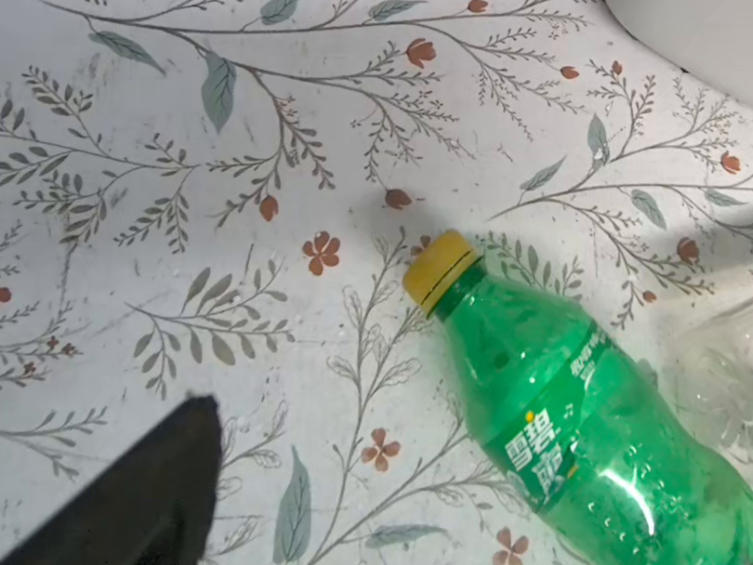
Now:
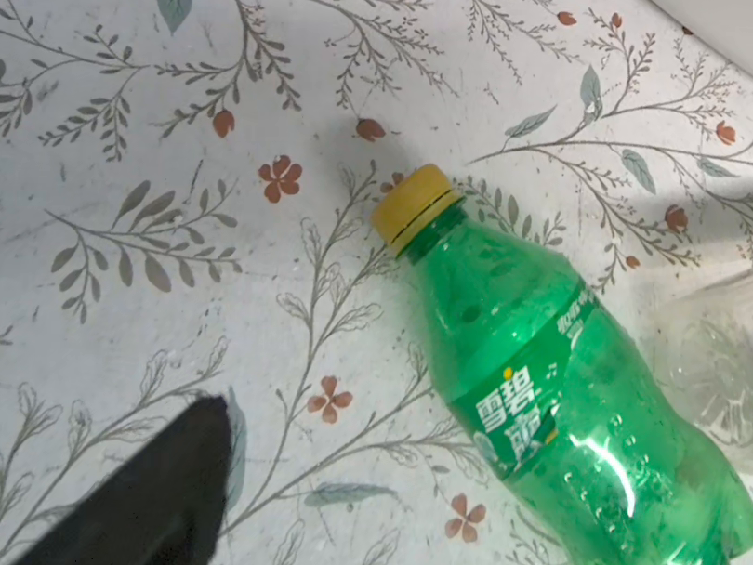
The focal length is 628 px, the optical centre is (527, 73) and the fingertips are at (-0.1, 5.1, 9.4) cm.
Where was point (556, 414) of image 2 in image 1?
[575, 450]
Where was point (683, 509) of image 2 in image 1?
[702, 529]
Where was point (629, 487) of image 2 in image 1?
[648, 511]
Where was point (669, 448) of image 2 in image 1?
[691, 472]
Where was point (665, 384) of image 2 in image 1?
[687, 410]
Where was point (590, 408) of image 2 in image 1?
[607, 442]
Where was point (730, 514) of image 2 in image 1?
[747, 530]
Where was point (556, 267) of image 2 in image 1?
[569, 313]
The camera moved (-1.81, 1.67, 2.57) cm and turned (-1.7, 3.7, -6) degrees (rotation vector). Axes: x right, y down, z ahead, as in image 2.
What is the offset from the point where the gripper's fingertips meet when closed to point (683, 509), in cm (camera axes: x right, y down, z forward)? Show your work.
In image 1: (702, 529)
Lens distortion: small
Corrected for the turn = (702, 529) rotated by (1.7, -3.7, 6) degrees = (610, 509)
Shift in x = 610 − 683 = -73 px
Pixels from centre = 610 − 527 = 83 px
Depth = (focal length × move right − pixels from centre × move ahead) ÷ shift = (628 × (-1.81) − 83 × 2.57) ÷ (-73) = (-1136.68 − 213.31) ÷ (-73) = -1349.99 ÷ (-73) = 18.5 cm
Right of the camera ≈ 4.6 cm
Down from the camera ≈ 12.0 cm
From the fingertips = (right, down, depth) − fingertips = (4.6, 12.0, 18.5) − (-0.1, 5.1, 9.4) = (4.7, 6.9, 9.1) cm
Between the fingers? no
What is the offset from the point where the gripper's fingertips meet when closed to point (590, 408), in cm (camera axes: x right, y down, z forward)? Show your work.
In image 1: (607, 442)
Lens distortion: small
Corrected for the turn = (607, 442) rotated by (1.7, -3.7, 6) degrees = (528, 420)
Shift in x = 528 − 590 = -62 px
Pixels from centre = 528 − 527 = 1 px
Depth = (focal length × move right − pixels from centre × move ahead) ÷ shift = (628 × (-1.81) − 1 × 2.57) ÷ (-62) = (-1136.68 − 2.57) ÷ (-62) = -1139.25 ÷ (-62) = 18.4 cm
Right of the camera ≈ 1.9 cm
Down from the camera ≈ 9.2 cm
From the fingertips = (right, down, depth) − fingertips = (1.9, 9.2, 18.4) − (-0.1, 5.1, 9.4) = (2.0, 4.1, 9.0) cm
Between the fingers? no
